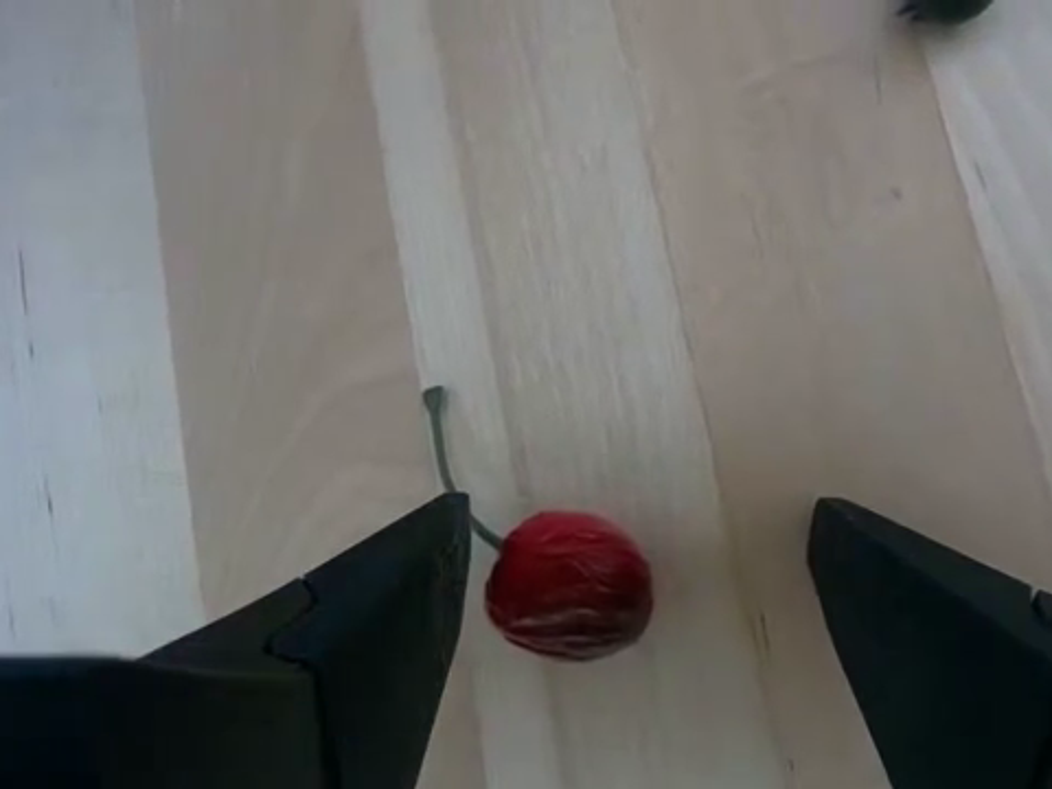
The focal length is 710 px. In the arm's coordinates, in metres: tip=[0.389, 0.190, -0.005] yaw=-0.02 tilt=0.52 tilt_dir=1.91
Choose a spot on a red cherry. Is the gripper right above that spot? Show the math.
Red cherry: pixel (568, 581)
Spot straight below the gripper: (648, 524)
Error right in the picture ≈ -0.010 m
Error up in the picture ≈ -0.008 m
Picture right, in the arm's axes = (cos(yaw), sin(yaw)) = (cos(-0.02), sin(-0.02)) = (1.000, -0.020)
Picture up, in the arm's axes = (-sin(yaw), cos(yaw)) = (0.020, 1.000)
Move = error right × picture right + error up × picture up = -0.010 × (1.000, -0.020) + (-0.008) × (0.020, 1.000) = (-0.010, -0.008) m
Target = tip + move = (0.389, 0.190) + (-0.010, -0.008) = (0.379, 0.182) m
Distance to move = √((-0.010)² + (-0.008)²) = 0.013 m
Lined up (within 0.02 m)? 0.013 < 0.02, so yes
